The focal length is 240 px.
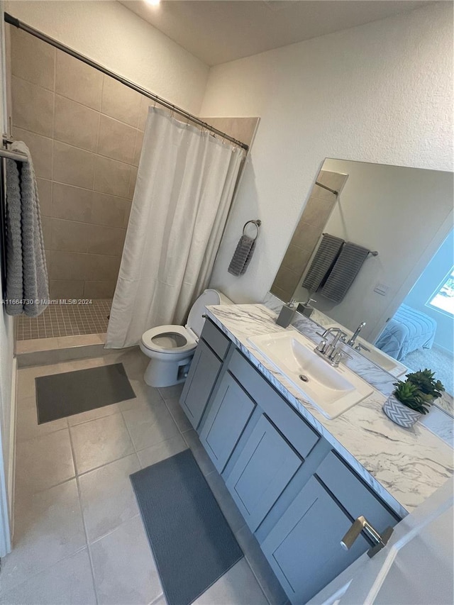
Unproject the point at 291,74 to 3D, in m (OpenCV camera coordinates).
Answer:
(0.40, -1.42, 1.53)

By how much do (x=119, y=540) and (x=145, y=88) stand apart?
2.90 metres

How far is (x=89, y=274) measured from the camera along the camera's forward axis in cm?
239

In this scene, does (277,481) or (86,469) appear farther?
(86,469)

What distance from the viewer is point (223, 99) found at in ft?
6.63

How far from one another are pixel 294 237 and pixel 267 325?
0.60 metres

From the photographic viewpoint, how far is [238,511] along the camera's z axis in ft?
4.44

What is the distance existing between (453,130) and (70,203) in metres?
2.46

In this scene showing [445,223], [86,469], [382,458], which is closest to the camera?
[382,458]

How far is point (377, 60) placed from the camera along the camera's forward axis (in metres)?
1.17

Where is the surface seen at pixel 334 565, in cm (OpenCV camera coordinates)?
(37, 92, 85)

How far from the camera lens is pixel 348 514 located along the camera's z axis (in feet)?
2.66

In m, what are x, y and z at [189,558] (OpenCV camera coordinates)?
(-0.17, 1.19, 1.13)

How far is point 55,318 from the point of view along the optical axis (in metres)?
2.10

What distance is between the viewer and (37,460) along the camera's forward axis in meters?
1.29

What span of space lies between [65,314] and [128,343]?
26.0 inches

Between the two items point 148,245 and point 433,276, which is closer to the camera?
point 433,276

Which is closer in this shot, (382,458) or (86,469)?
(382,458)

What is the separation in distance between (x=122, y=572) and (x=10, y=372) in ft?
3.83

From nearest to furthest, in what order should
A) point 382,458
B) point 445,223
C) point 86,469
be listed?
point 382,458
point 445,223
point 86,469

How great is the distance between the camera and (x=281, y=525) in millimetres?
1030

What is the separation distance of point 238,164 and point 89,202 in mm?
1324

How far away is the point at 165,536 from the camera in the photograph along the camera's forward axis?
1.17 metres
